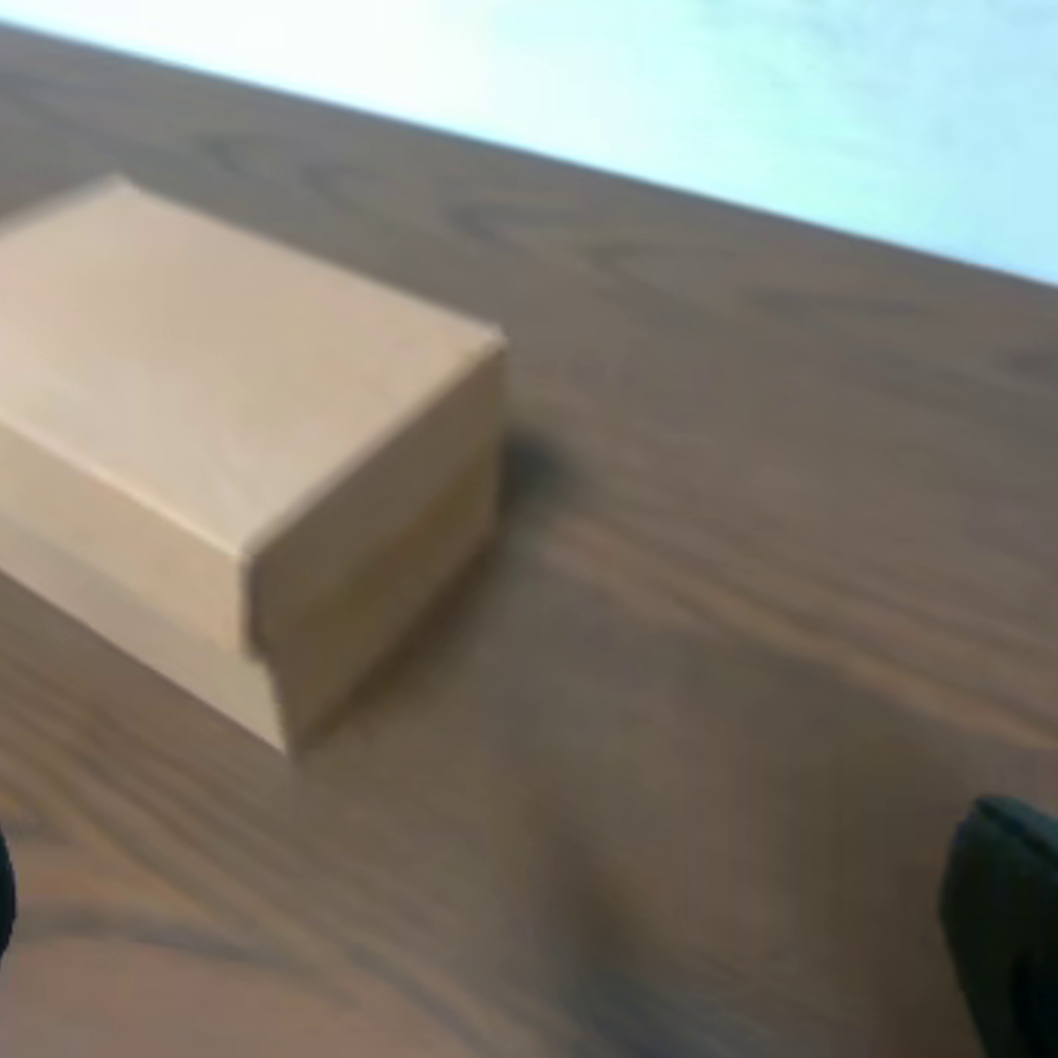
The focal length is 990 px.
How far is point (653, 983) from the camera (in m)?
0.285
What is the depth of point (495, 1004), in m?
0.280
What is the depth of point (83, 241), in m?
0.373
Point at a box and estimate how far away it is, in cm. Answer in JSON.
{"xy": [186, 416], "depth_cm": 29.8}
